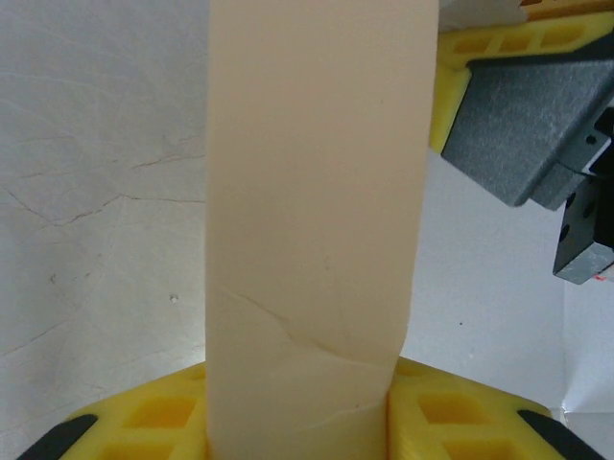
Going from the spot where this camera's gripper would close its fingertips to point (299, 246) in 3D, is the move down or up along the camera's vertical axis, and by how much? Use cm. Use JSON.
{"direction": "up", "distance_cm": 3.3}

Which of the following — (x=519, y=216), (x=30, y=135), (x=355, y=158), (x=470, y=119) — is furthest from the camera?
(x=519, y=216)

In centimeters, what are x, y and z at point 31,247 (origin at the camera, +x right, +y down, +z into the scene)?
(-13.7, 0.8, 18.8)

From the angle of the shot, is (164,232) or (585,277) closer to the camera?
(585,277)

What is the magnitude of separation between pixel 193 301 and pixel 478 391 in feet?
0.536

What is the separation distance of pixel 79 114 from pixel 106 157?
24mm

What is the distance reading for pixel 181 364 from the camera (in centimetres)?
20.7

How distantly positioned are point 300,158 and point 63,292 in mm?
186

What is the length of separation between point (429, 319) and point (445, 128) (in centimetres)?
13.8

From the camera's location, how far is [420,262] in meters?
0.223

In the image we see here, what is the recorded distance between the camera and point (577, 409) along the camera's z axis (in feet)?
0.833

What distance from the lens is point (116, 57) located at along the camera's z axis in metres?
0.185

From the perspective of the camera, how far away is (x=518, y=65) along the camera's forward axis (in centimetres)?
10.0

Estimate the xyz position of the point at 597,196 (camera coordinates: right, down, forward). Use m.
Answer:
(0.093, -0.011, 0.118)

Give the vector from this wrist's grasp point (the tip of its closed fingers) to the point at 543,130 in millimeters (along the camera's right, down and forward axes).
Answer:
(69, -64, 15)

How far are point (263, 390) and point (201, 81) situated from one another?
0.561ft

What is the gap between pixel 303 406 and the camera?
6.7cm

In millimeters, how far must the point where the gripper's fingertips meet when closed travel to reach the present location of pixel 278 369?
30

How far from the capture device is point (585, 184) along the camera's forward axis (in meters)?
0.128

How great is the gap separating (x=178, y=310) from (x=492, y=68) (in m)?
0.179

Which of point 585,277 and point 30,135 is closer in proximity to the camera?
point 585,277

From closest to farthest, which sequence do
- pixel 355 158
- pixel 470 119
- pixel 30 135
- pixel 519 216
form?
1. pixel 355 158
2. pixel 470 119
3. pixel 30 135
4. pixel 519 216

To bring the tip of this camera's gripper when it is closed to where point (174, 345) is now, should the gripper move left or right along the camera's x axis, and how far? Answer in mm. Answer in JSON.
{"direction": "left", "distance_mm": 71}

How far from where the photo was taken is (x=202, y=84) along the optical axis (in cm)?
19.3

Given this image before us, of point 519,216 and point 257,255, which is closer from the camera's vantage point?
point 257,255

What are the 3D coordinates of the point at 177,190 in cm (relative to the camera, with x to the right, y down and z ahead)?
(-6.5, -2.1, 19.7)

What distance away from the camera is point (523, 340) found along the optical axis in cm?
24.1
